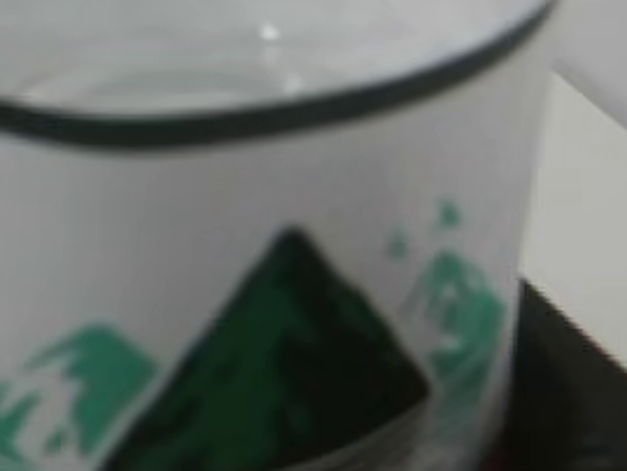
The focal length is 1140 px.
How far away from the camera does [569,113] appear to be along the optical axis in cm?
40.2

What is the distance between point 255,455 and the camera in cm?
6.8

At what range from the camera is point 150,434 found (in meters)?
0.066

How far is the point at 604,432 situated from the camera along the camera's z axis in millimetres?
88

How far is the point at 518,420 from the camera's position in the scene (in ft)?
0.318

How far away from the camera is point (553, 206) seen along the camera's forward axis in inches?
14.27
